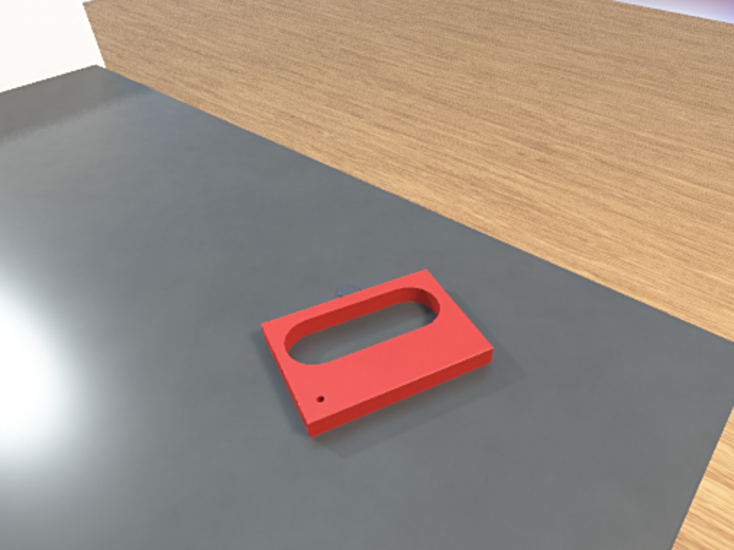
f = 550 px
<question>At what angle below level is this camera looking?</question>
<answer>~40 degrees</answer>
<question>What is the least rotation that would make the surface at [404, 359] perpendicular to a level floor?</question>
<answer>~90 degrees</answer>
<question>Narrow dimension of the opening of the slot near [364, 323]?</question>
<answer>~48 mm</answer>
